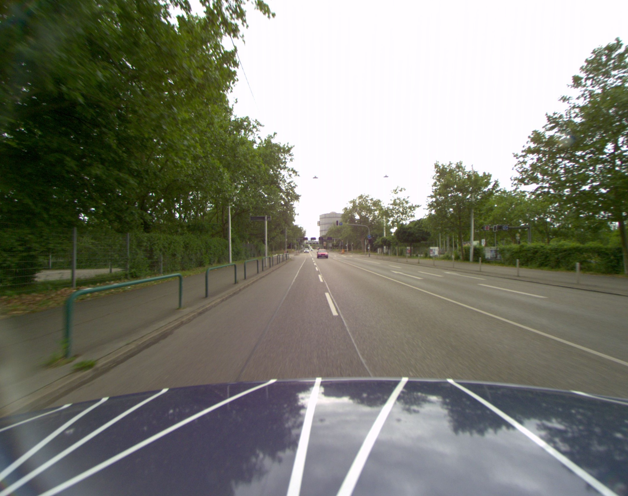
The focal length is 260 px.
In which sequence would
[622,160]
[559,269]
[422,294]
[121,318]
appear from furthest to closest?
[559,269] > [622,160] > [422,294] > [121,318]

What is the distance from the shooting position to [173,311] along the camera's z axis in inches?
266

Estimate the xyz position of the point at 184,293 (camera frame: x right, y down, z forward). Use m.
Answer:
(-4.66, 1.65, 9.28)

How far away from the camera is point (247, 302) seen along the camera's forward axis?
8241mm

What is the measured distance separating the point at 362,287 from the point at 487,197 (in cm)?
1872

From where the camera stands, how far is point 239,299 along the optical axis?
8765mm

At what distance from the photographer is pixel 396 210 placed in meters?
41.5

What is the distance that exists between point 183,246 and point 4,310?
30.2 ft

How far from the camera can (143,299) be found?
27.0 ft

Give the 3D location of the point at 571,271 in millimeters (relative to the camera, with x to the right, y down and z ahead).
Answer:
(15660, 1457, 15216)

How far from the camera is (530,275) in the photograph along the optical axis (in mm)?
14172

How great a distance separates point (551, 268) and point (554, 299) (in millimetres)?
10847

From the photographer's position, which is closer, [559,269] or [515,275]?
[515,275]

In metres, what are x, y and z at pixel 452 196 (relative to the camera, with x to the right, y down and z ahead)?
(12.50, -4.63, 22.96)

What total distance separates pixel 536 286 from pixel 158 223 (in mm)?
22304

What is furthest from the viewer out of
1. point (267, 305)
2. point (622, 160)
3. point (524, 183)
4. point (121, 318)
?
point (524, 183)

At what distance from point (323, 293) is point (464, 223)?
889 inches

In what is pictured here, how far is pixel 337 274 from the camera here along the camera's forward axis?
51.8ft

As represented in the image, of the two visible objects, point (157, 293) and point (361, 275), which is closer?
point (157, 293)

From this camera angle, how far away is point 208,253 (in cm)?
1940

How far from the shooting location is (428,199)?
2631cm

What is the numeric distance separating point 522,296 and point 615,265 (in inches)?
374

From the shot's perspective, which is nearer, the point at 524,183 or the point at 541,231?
the point at 524,183
